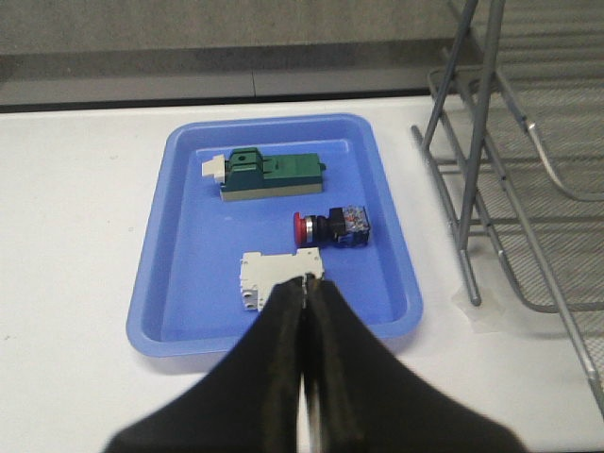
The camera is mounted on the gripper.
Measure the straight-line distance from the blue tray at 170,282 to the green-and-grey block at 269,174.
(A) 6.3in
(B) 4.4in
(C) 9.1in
(A)
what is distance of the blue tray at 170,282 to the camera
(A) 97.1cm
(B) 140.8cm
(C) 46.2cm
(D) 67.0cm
(C)
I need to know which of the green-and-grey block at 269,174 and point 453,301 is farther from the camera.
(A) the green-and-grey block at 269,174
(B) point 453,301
(A)
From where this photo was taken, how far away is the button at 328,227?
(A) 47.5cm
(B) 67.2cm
(A)
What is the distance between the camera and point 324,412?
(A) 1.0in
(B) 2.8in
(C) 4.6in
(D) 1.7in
(B)
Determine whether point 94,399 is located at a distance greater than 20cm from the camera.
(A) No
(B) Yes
(B)
